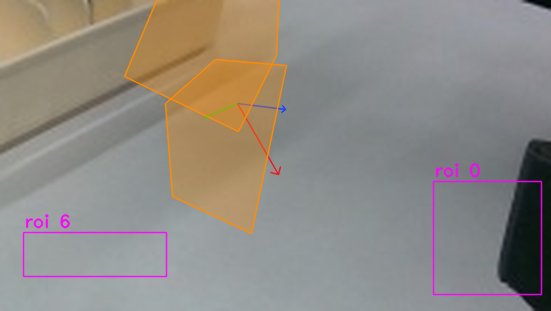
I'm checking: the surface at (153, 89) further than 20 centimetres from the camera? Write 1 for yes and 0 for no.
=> 1
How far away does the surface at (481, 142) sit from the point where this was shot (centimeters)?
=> 33.8 centimetres.
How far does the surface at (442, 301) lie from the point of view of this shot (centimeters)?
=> 25.1 centimetres.
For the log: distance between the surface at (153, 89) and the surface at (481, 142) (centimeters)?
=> 17.1 centimetres.
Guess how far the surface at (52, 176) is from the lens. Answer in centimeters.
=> 26.3 centimetres.
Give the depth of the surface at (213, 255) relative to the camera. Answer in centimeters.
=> 24.6 centimetres.
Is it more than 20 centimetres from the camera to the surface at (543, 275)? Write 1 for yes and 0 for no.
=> 0
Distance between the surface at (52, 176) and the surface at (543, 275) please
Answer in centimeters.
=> 22.0 centimetres.
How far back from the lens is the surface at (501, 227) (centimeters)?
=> 29.0 centimetres.
